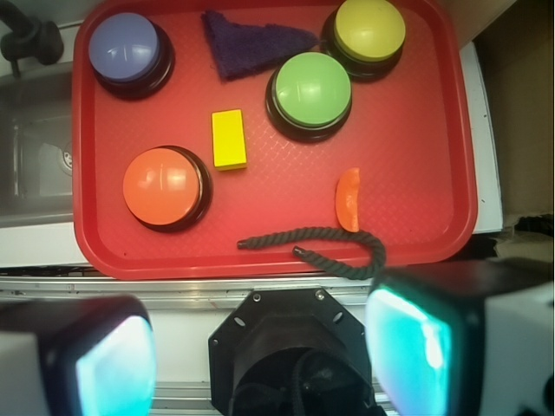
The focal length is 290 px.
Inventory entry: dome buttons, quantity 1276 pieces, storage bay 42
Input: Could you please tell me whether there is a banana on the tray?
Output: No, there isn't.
Input: Guess how far the surface at (162, 338) is from the lens. Measure in cm. A rough figure will do. Spell it out.
Output: Twenty-eight centimetres
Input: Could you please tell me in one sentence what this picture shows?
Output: The picture shows a red tray seen from above, holding several colorful dome buttons and a few small objects, with parts of a gripper at the bottom edge.
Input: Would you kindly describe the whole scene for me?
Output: A red tray rests beside a grey sink, and on it are blue, green, yellow and orange dome buttons with dark bases. A yellow block, a dark purple cloth, an orange curved piece and a dark rope are also there, with the rope hanging slightly over the tray's edge. Two gripper fingers with glowing bluish-green surfaces reach in from the bottom of the view.
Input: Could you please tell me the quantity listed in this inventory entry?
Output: 1276 pieces
